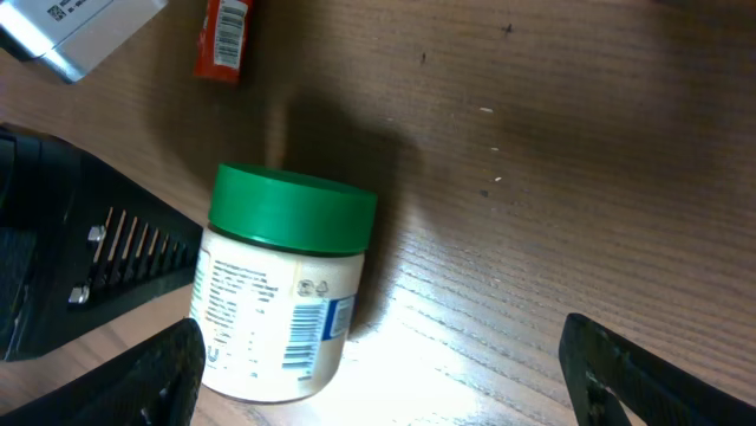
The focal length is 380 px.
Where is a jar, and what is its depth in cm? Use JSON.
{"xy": [284, 295], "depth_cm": 13.1}
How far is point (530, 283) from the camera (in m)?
0.167
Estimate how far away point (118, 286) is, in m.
0.140
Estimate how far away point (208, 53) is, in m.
0.202
